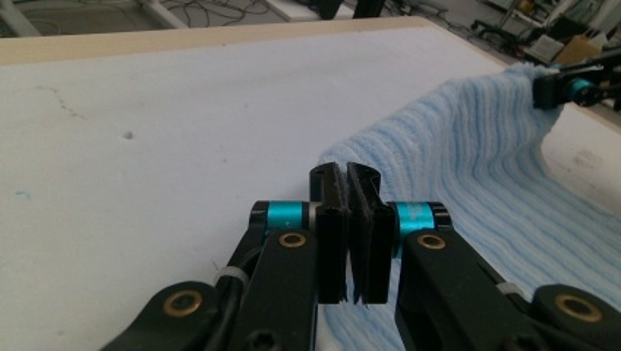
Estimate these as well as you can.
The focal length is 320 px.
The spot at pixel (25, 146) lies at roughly 16.6 cm from the camera.
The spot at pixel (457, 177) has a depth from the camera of 22.8 cm.
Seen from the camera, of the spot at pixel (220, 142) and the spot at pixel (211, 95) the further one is the spot at pixel (211, 95).
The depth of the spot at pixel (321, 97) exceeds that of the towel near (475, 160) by 5.0 cm.
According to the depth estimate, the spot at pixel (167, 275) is 14.0 cm from the camera.
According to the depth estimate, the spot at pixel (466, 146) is 22.3 cm from the camera.
